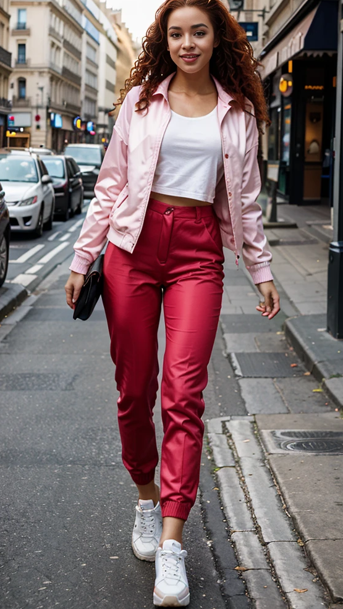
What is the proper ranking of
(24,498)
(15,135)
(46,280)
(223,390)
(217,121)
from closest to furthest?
(217,121)
(24,498)
(223,390)
(46,280)
(15,135)

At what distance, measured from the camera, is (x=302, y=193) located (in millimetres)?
22564

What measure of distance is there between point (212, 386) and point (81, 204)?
18.8 metres

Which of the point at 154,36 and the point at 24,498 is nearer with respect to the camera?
the point at 154,36

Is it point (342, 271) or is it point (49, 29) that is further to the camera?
point (49, 29)

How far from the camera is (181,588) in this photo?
9.68 feet

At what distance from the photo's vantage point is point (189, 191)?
3.10m

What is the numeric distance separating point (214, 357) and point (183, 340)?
4.32 m

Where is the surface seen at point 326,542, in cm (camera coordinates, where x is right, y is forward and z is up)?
(60, 343, -93)

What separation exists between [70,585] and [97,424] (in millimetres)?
2160

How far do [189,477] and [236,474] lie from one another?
1466mm

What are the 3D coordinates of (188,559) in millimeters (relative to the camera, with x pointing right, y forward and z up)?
(65, 3429, -990)

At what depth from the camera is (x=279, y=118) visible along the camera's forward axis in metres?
25.5

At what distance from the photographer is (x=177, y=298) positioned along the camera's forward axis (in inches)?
123

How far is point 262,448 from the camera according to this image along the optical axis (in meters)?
4.82

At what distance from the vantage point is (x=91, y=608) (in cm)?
298

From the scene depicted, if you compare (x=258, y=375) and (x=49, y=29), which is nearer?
(x=258, y=375)

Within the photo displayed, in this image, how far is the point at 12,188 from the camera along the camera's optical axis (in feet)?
56.9

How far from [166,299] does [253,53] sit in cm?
101

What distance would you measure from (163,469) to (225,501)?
1.09 metres

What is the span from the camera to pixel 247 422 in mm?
5395

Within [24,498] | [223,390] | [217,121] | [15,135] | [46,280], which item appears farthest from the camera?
[15,135]

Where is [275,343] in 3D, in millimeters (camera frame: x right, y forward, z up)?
(910, 7729, -344)
